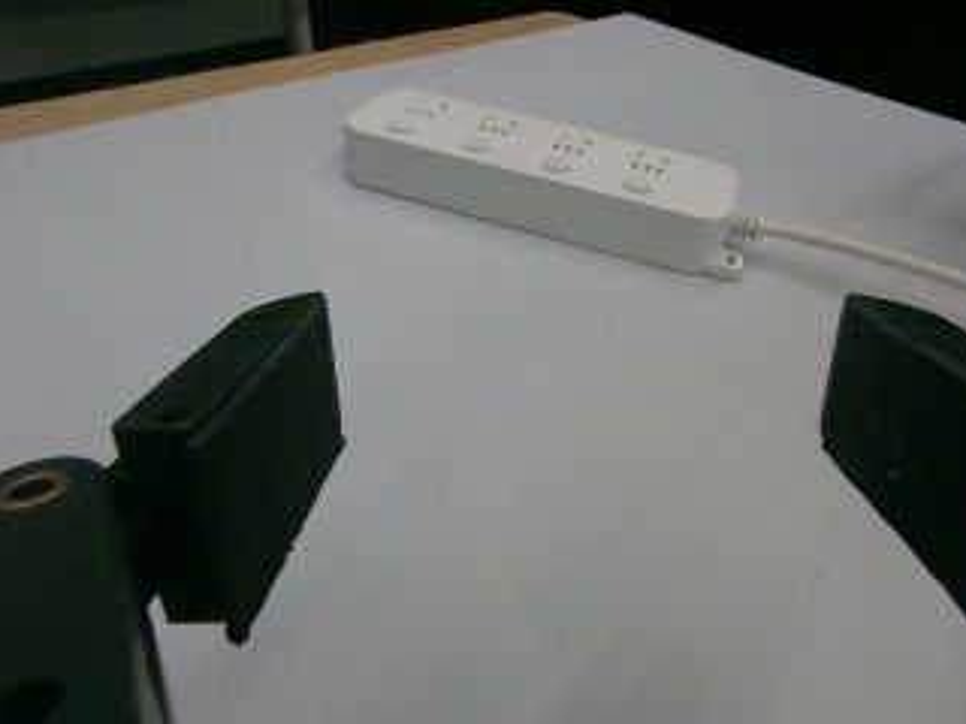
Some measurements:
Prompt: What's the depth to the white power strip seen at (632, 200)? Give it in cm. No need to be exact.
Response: About 31 centimetres.

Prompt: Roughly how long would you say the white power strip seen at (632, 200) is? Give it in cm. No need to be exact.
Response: Around 20 centimetres, longest side.

